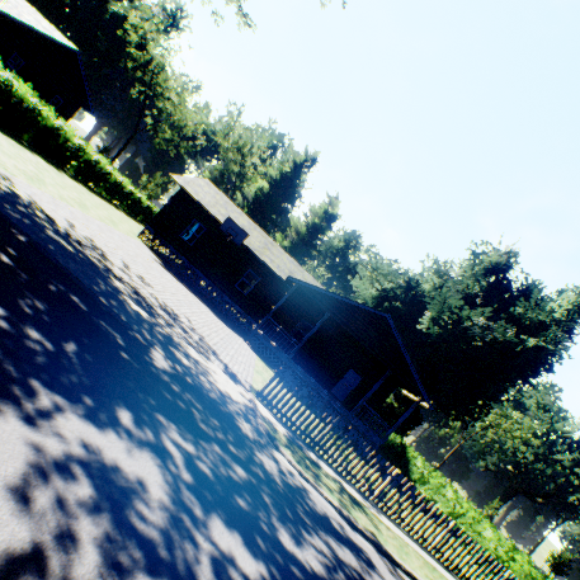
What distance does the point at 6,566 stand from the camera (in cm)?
233

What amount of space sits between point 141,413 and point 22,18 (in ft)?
97.8

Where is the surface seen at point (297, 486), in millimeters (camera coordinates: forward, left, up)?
(7861, -158, -4000)

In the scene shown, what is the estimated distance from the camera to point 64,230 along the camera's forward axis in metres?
11.9

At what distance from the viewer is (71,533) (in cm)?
289

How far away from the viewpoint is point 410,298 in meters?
40.6

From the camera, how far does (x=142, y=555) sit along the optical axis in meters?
3.22

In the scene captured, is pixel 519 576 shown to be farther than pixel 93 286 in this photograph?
Yes

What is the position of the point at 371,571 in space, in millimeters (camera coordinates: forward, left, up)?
(6965, -1490, -5167)

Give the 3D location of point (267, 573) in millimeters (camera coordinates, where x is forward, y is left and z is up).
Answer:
(4367, 260, -3262)

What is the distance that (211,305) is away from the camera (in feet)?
87.7

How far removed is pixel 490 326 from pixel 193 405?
111 ft

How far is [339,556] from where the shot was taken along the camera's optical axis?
6401 millimetres

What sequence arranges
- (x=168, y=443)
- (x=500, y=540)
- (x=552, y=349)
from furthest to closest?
1. (x=552, y=349)
2. (x=500, y=540)
3. (x=168, y=443)

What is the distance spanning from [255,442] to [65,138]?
26.6 meters

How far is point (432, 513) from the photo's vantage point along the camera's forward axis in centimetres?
1211

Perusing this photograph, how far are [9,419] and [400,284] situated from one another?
143ft

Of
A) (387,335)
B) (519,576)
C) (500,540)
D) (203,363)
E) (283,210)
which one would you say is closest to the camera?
(203,363)

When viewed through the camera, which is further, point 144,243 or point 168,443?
point 144,243

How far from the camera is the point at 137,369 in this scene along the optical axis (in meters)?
6.75

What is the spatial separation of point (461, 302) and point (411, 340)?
6.76 meters

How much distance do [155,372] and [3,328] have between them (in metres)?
2.94

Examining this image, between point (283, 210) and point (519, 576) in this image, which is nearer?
point (519, 576)
